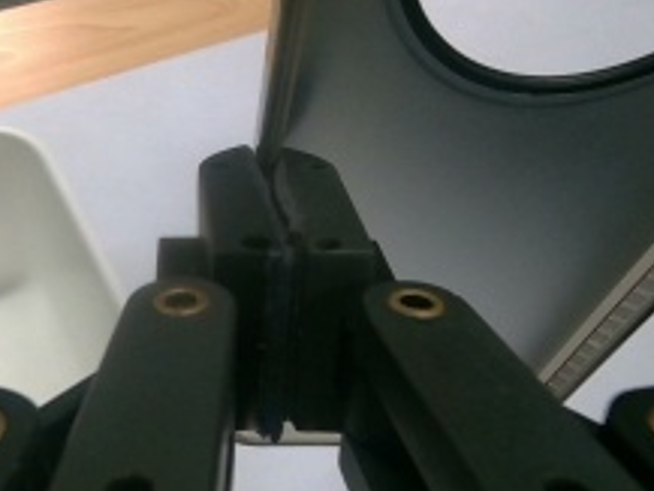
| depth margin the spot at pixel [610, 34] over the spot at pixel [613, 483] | 475 millimeters. |
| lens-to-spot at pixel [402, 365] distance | 70 millimeters. |
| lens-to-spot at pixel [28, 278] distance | 273 millimeters. |
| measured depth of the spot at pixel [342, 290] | 88 millimeters. |
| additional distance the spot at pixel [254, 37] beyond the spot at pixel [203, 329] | 349 millimeters. |
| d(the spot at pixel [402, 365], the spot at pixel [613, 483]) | 21 millimeters. |
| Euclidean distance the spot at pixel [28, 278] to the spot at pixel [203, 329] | 232 millimeters. |
